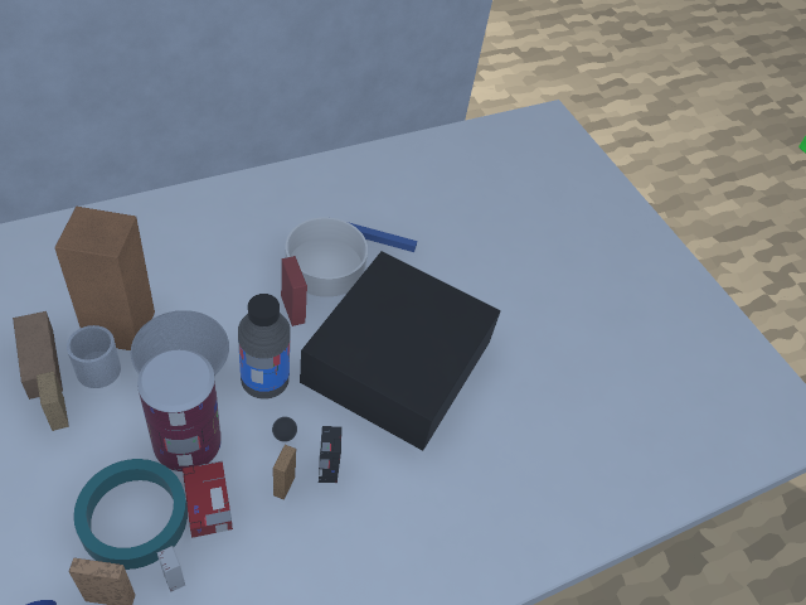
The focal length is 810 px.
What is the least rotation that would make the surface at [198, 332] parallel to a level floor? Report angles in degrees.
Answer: 53
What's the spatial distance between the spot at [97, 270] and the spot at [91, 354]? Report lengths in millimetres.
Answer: 127
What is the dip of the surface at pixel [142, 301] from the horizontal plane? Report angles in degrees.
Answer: 90
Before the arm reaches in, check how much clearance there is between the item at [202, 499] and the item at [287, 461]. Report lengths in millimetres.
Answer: 42
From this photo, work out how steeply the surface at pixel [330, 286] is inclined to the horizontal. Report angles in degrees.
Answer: 88
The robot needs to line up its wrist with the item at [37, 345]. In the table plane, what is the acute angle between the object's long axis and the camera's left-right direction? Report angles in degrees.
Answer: 69
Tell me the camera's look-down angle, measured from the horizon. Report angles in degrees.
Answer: 51
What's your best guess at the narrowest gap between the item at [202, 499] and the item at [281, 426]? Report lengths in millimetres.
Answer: 58
